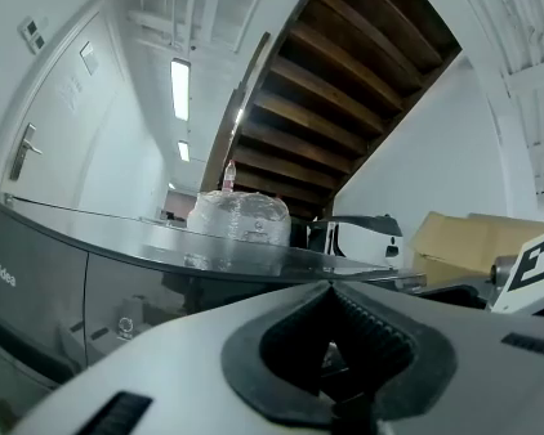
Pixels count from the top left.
Question: From where the camera sits, does pixel [325, 292] lie nearer than pixel [460, 41]? Format: JSON
Answer: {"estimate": true}

Question: Is pixel [166, 156] nearer the camera than pixel [428, 62] is? Format: JSON
Answer: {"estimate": false}

Question: Checking: how far is pixel [464, 198] from my camera right now, in centimeters? No need to be exact. Format: JSON
Answer: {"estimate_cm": 88}

Question: From the camera, how far is pixel [293, 40], in centimeters? No need to be exact. Format: JSON
Answer: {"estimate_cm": 94}

Question: What is the true 3D distance from pixel [325, 292] to pixel [460, 41], in centimeters? No need to be exact. Format: JSON
Answer: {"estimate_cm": 181}

